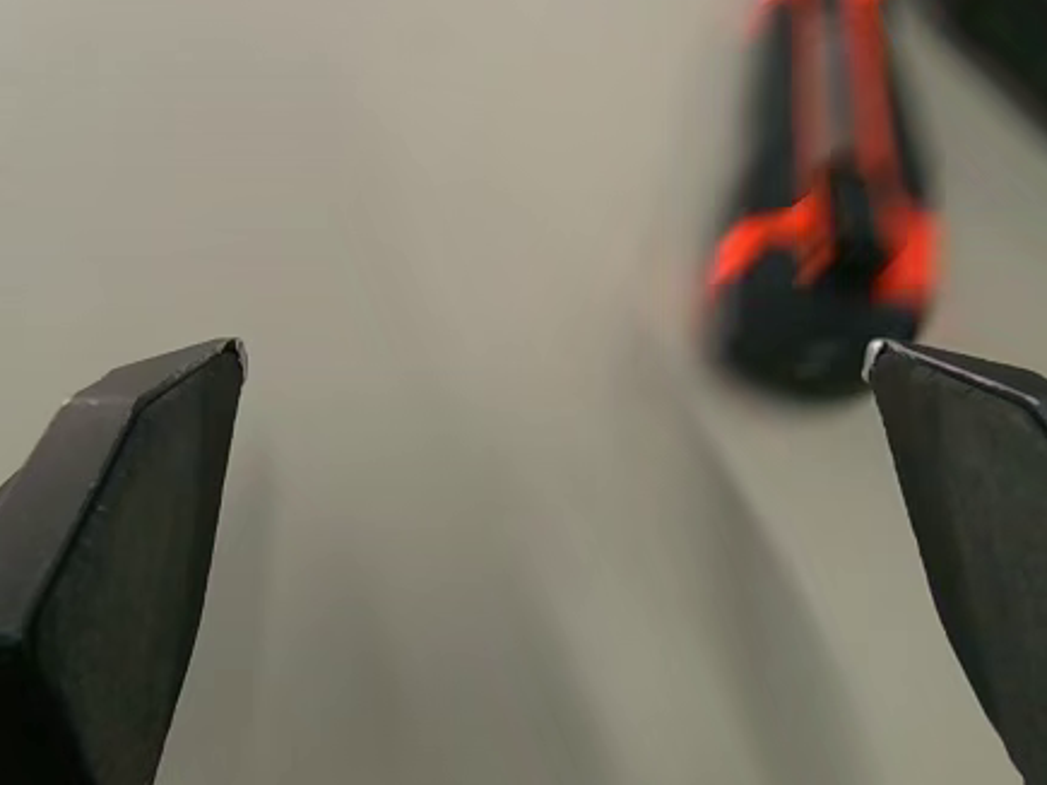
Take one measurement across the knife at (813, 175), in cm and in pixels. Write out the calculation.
Real span ≈ 3.2 cm
Edges: (744, 162), (926, 197)
Apparent span = √((926 − 744)² + (197 − 162)²) = 185 px
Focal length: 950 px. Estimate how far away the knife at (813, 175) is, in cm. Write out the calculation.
Depth = focal length × real span / apparent span = 950 × 3.2 / 185 = 16.4 cm
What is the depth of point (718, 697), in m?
0.120
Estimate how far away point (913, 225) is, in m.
0.162
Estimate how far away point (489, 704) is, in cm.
11.6
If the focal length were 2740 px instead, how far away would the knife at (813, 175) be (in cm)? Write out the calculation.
Depth = focal length × real span / apparent span = 2740 × 3.2 / 185 = 47.4 cm
